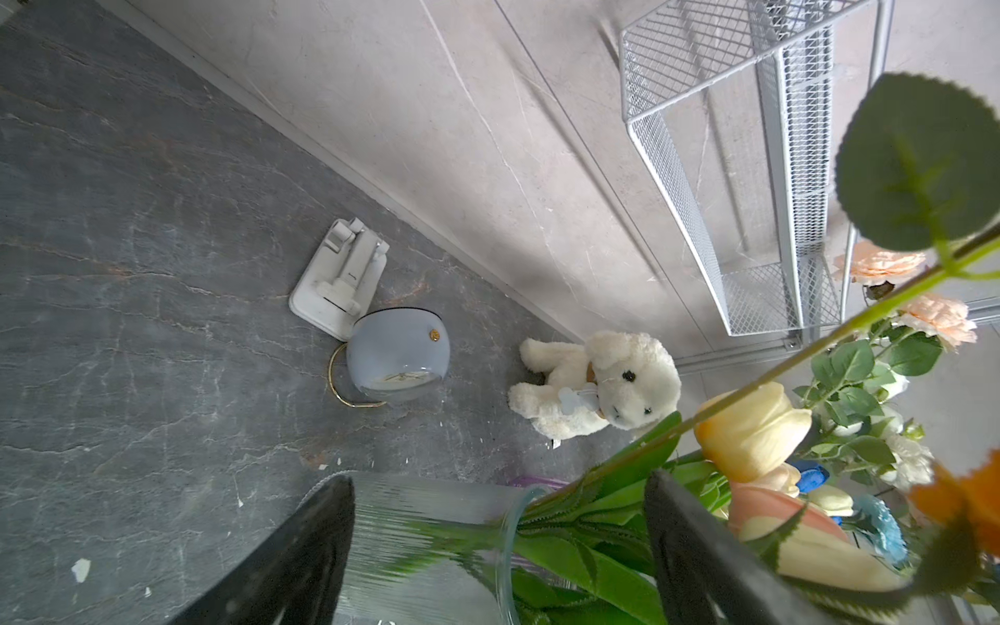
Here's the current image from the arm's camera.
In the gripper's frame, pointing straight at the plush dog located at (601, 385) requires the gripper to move down.
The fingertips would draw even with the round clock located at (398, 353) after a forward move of 16.9 centimetres.
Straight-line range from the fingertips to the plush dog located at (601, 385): 39.6 centimetres.
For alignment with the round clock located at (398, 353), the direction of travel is left.
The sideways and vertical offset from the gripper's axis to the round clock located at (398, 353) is 8.1 centimetres left and 7.5 centimetres down.
